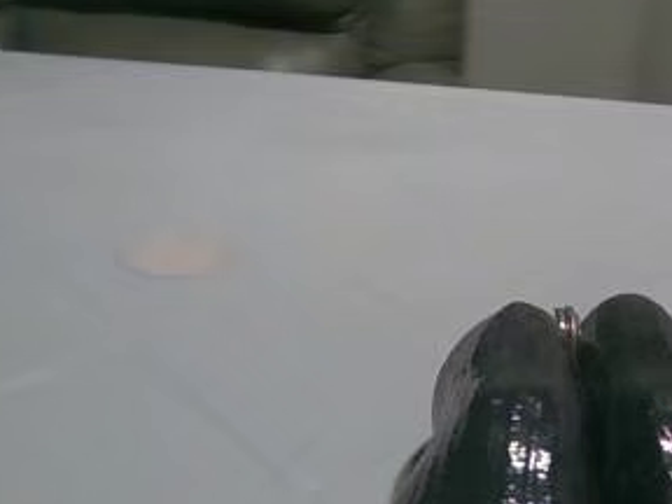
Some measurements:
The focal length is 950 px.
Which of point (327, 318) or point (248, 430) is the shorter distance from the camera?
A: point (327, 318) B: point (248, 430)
B
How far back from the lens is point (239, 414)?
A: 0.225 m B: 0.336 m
B
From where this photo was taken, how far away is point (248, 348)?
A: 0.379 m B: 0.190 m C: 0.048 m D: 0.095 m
A
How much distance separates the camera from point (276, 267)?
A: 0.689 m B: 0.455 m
B
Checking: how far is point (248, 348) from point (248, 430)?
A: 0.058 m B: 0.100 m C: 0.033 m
A
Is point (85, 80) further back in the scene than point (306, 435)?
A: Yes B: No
A
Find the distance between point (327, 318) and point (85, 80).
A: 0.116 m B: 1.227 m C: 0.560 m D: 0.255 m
C
